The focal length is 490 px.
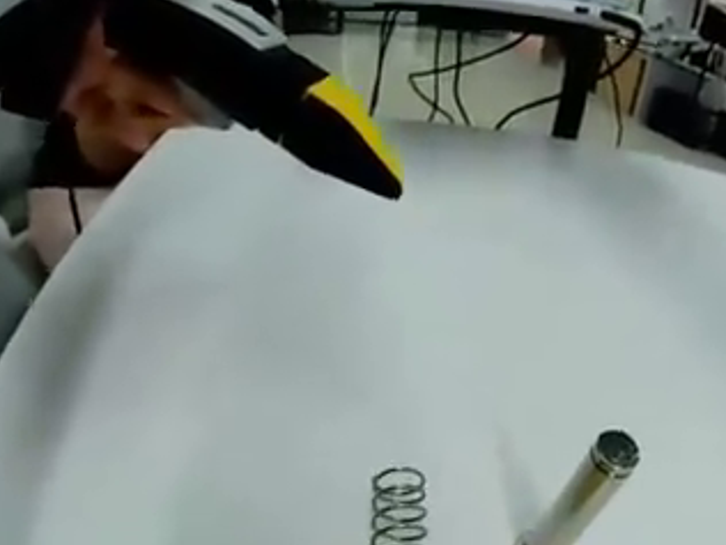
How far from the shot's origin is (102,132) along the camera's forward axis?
20.0 centimetres

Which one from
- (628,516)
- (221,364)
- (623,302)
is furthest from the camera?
(623,302)

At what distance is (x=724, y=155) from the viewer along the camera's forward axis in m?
3.73

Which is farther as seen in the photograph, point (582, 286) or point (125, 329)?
point (582, 286)

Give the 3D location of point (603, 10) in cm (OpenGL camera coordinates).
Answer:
(18.1, 21.7, -31.1)

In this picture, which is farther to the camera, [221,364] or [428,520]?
[221,364]

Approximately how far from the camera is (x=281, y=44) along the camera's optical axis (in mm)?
164

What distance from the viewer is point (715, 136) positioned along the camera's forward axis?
3.70 metres

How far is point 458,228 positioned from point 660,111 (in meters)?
4.88

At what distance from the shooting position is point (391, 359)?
0.19 meters

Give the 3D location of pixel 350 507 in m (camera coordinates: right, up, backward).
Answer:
(-0.004, -0.071, -0.135)

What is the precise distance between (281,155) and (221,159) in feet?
0.16

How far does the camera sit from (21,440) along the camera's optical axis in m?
0.14

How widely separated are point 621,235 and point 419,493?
257 mm

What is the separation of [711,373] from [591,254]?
109 millimetres

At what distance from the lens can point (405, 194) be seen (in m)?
0.33

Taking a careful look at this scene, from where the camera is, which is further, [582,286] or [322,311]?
[582,286]

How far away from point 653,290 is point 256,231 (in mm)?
235

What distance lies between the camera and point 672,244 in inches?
12.29

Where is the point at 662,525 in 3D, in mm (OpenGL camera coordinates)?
(105, -82, -128)

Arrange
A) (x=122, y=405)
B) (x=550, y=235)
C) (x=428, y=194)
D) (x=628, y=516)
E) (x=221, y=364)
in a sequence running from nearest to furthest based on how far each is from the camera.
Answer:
(x=628, y=516)
(x=122, y=405)
(x=221, y=364)
(x=550, y=235)
(x=428, y=194)

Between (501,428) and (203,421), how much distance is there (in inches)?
4.24

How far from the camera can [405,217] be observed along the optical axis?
298 mm
